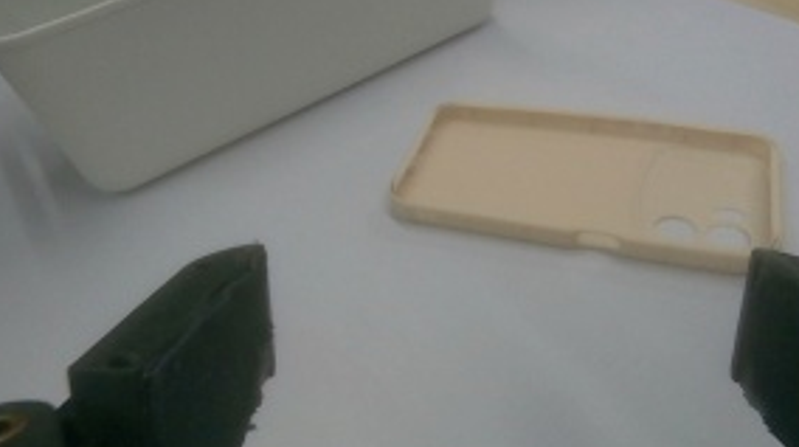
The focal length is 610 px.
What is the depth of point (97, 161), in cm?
29.9
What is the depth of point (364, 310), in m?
0.251
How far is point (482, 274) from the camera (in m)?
0.257
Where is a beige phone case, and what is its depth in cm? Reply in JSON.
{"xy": [597, 181], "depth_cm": 28.6}
